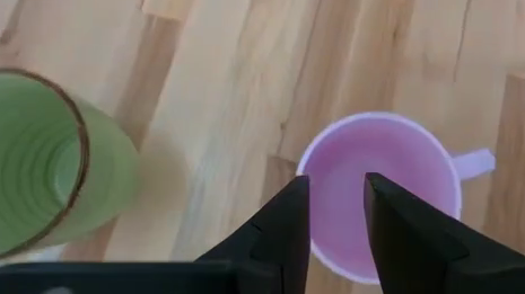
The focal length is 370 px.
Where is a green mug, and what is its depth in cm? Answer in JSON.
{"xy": [38, 156], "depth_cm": 23.2}
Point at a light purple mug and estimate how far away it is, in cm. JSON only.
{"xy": [407, 145], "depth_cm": 21.4}
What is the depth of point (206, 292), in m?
0.036
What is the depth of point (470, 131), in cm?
28.9
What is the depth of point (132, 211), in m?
0.261
